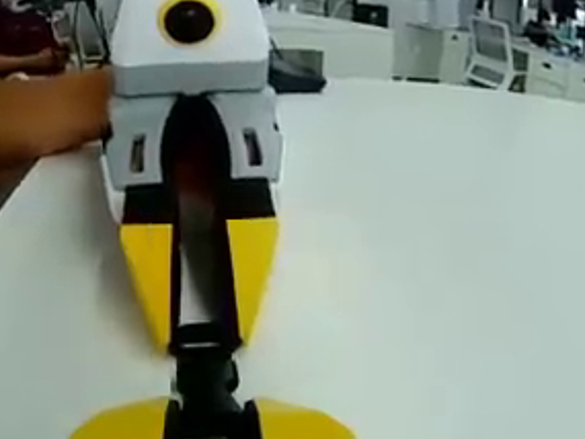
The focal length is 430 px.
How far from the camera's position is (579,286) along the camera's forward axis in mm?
216

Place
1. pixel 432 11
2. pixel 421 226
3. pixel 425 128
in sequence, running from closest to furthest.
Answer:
pixel 421 226, pixel 425 128, pixel 432 11

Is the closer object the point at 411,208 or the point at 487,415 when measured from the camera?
the point at 487,415

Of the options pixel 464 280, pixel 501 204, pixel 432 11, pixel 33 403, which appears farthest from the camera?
pixel 432 11

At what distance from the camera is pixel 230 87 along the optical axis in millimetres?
197

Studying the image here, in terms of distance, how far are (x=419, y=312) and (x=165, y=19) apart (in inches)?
6.79

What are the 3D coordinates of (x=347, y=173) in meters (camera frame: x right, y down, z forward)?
(0.042, -0.035, 0.325)

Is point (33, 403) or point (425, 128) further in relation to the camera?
point (425, 128)

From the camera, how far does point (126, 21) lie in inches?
6.64

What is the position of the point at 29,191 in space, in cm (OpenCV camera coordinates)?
(-17.5, -1.9, 25.4)

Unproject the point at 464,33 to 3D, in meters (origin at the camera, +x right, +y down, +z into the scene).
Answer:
(1.588, -1.614, 3.400)

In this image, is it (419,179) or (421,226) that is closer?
(421,226)

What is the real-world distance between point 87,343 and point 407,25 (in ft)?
16.183

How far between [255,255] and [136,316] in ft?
0.180

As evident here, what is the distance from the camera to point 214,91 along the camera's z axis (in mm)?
198

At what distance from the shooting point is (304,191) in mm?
288

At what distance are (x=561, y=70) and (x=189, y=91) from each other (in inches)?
122.68

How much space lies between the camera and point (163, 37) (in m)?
0.174

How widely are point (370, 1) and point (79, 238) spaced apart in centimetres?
534.5

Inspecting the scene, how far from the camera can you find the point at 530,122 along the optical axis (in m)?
0.567

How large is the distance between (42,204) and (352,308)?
0.197 metres

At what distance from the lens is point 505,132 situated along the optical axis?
0.493 m

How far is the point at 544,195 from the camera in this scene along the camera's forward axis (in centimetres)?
33.1
